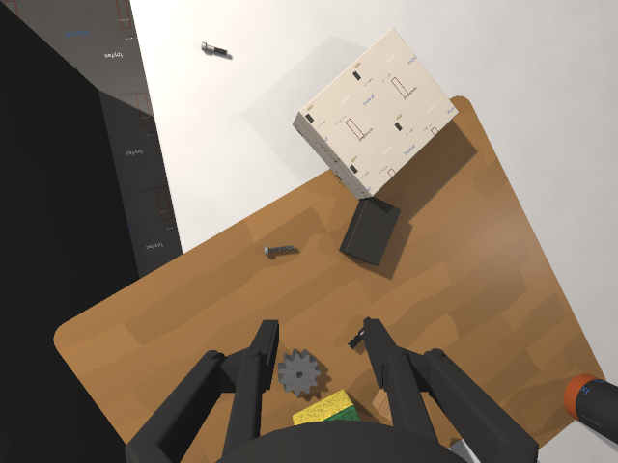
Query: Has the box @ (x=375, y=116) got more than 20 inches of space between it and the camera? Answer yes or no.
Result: no
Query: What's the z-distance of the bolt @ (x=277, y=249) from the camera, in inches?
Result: approximately 13.4 inches
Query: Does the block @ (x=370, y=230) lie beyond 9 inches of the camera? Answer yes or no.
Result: yes
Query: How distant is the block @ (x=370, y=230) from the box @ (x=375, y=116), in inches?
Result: approximately 4.4 inches
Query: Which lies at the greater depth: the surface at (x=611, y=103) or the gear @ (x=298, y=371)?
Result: the surface at (x=611, y=103)
